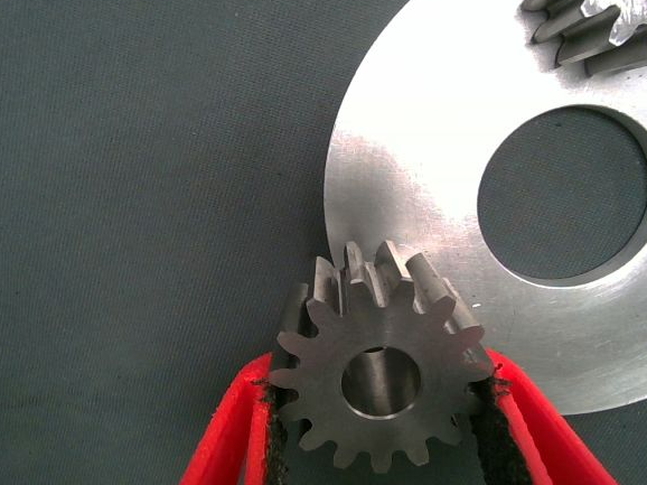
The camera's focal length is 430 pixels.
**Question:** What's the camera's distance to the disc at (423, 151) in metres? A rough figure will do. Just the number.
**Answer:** 0.11

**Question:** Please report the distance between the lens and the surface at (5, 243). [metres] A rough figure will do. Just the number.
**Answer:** 0.12

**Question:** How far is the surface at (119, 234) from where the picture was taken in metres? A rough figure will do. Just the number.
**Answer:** 0.12

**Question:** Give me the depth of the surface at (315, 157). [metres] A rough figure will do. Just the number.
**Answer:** 0.11

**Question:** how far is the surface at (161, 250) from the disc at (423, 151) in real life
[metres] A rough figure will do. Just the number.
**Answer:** 0.08

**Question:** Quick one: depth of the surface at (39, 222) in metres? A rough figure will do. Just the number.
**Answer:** 0.12

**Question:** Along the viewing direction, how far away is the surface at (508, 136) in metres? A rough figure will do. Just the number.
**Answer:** 0.11

